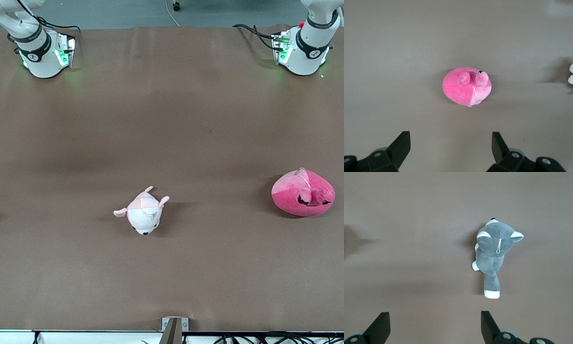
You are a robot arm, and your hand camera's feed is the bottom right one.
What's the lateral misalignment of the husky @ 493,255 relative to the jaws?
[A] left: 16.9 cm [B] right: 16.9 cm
B
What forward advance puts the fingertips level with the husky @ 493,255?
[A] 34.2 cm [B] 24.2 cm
A
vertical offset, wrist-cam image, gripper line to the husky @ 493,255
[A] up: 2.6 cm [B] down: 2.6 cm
A
